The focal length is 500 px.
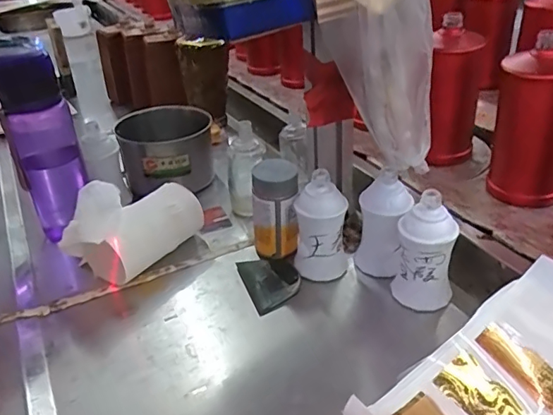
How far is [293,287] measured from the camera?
53.6 cm

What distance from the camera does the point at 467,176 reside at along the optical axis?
669 mm

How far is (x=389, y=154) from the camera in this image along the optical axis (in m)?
0.46

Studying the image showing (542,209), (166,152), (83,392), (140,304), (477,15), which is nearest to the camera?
(83,392)

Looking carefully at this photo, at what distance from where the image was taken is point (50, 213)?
0.67m

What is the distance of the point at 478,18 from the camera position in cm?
89.3

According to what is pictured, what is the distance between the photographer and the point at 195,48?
34.66 inches

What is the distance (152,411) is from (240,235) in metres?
0.27

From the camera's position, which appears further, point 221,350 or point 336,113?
point 336,113

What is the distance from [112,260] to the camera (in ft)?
1.76

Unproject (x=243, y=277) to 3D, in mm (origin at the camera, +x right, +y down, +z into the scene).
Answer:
(-37, 78, 562)

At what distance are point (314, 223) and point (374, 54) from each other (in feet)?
0.60

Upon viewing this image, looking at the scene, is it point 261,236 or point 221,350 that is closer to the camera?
point 221,350

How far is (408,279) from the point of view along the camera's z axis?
0.50 meters

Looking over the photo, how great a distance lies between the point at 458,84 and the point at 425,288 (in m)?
0.30

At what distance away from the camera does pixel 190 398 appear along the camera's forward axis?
429 millimetres

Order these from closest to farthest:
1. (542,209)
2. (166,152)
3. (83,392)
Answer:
(83,392)
(542,209)
(166,152)

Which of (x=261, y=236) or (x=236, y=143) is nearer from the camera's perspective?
(x=261, y=236)

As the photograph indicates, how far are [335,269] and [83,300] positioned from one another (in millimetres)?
277

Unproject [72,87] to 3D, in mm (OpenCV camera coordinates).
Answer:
(-461, -270, 1132)

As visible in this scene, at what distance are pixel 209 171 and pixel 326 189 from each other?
0.26 meters

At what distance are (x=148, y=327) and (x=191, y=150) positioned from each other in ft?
0.88

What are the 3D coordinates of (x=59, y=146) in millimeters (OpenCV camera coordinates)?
(-276, -78, 637)
